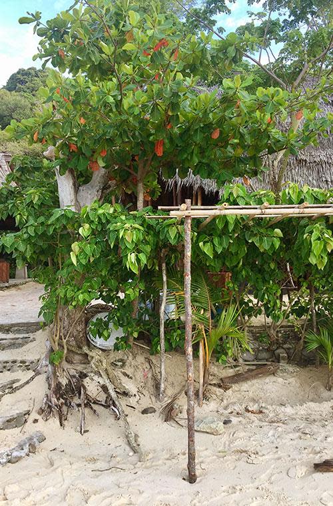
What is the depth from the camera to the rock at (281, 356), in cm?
443.0
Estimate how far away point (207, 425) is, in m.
3.268
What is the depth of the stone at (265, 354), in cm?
447.7
